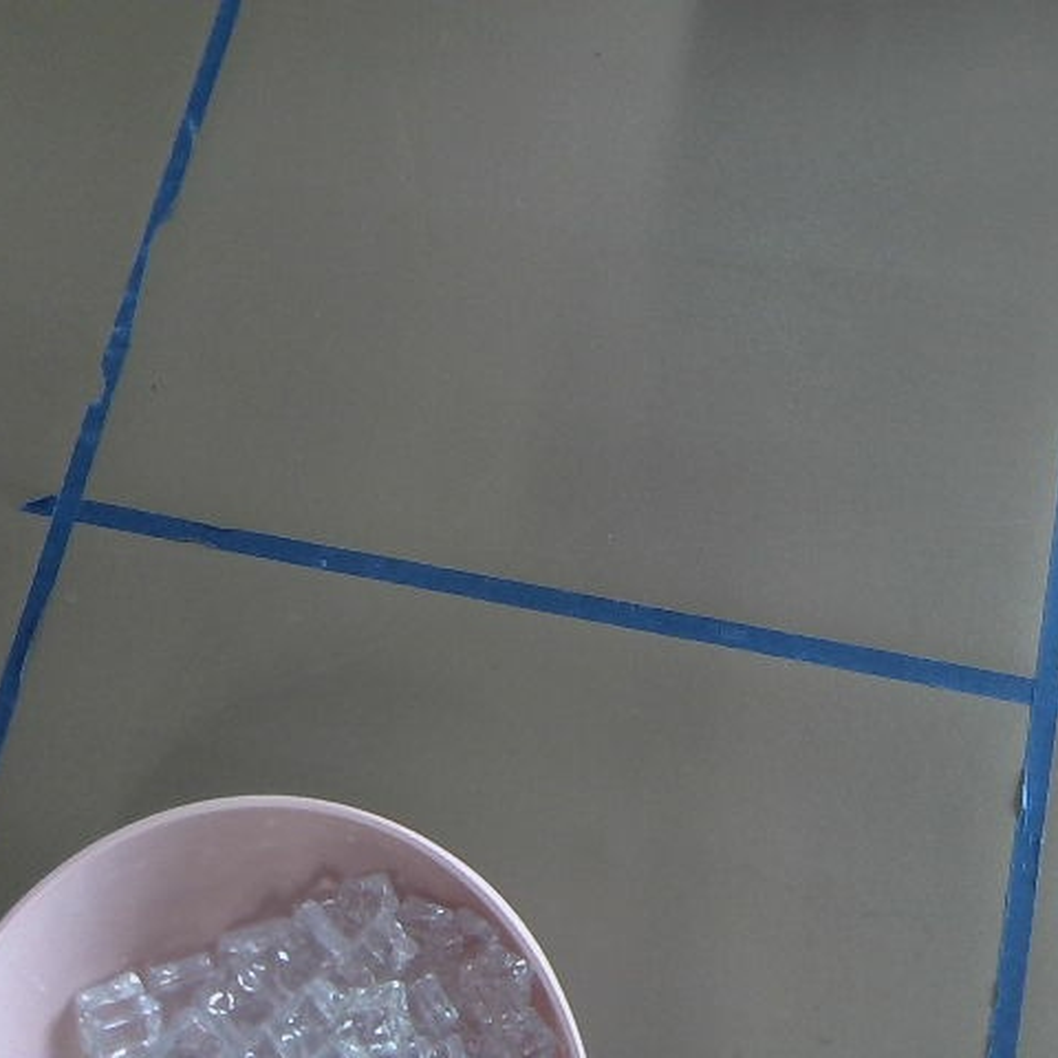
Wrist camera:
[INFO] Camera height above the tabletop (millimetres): 401
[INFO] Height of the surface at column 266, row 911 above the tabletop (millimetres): 29
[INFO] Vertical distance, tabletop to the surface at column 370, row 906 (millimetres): 33
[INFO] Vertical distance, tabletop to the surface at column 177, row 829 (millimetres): 92
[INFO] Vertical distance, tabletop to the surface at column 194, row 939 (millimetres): 31
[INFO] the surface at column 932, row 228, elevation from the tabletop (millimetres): 0
